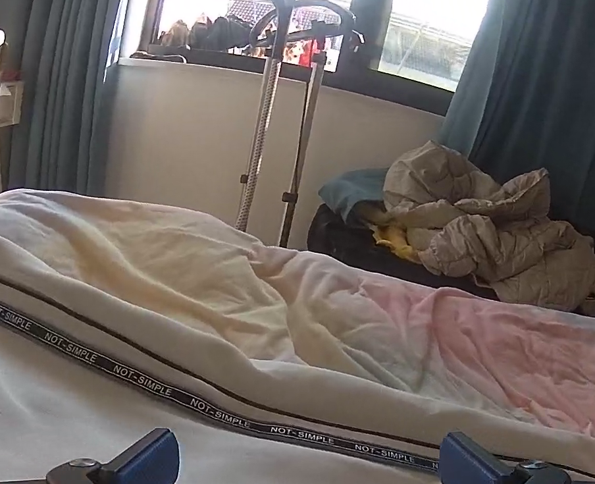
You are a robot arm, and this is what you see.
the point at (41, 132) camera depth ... 1.63 metres
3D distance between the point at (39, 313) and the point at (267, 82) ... 1.19 metres
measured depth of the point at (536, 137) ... 1.62 metres
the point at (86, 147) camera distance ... 1.64 metres
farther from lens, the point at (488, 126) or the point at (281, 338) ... the point at (488, 126)
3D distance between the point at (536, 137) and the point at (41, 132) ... 1.79 metres
